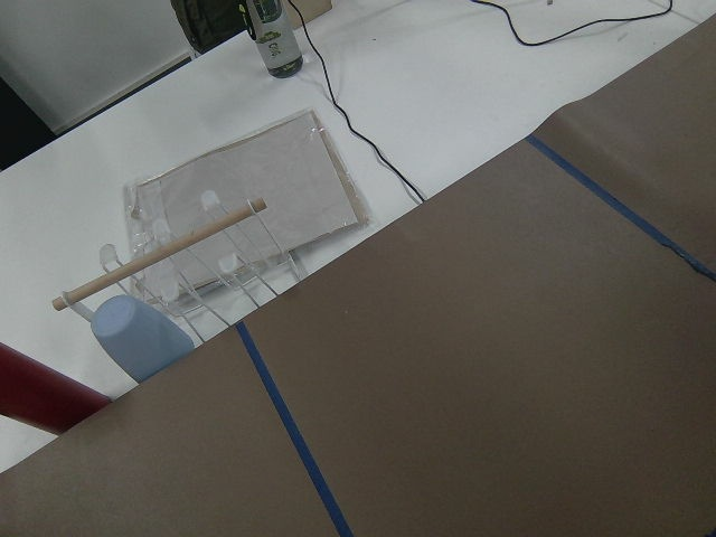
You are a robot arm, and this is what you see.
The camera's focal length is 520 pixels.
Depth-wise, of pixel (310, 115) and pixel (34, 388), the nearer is pixel (34, 388).
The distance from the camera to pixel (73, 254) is 84.8 centimeters.
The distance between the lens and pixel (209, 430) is 51.9 centimeters.
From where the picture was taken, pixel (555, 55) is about 83.0 centimeters away.
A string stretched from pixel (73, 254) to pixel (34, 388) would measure 34.5 centimeters.
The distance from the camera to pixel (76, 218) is 89.2 centimeters.
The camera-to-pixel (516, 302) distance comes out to 51.3 centimeters.
